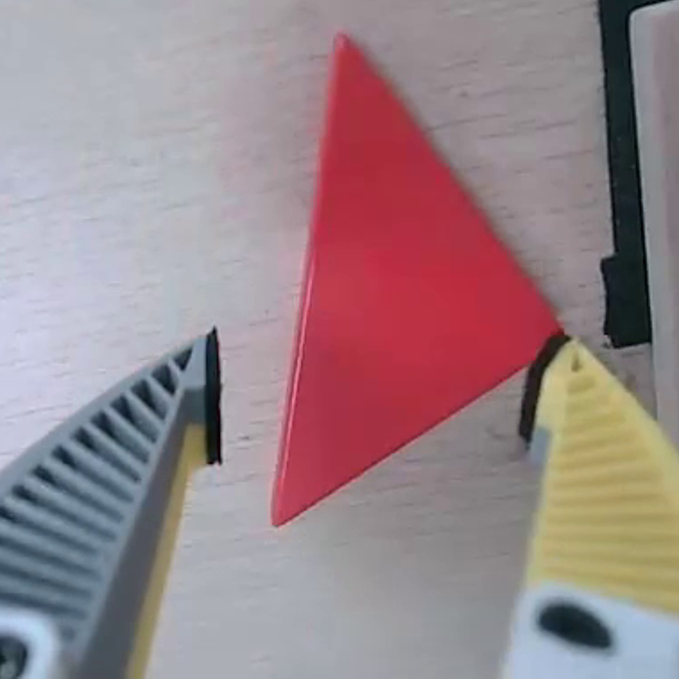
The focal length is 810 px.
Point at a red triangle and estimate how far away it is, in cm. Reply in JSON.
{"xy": [395, 285], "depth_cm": 14.6}
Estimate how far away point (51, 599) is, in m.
0.077
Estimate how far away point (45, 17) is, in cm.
13.4
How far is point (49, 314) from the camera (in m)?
0.153
